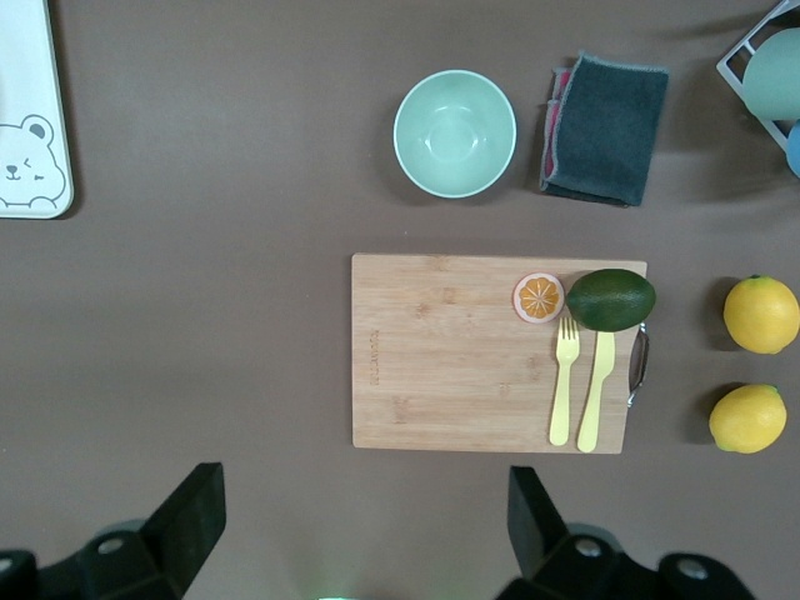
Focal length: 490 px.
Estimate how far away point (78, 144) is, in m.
0.53
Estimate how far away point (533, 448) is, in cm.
58.9
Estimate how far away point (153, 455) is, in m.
0.62
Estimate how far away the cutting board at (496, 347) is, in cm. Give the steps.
Physical size: about 23.6 cm
Edge pixels: (494, 450), (498, 258)
Apparent size = sqrt((498 - 494)^2 + (450 - 258)^2) = 192 px
Distance = focal length * physical size / apparent size = 490 * 23.6 / 192 = 60.2 cm
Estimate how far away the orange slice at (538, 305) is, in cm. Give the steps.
Physical size: about 5.7 cm
Edge pixels: (538, 273), (538, 323)
Apparent size = 323 - 273 = 50 px
Distance = focal length * physical size / apparent size = 490 * 5.7 / 50 = 55.9 cm
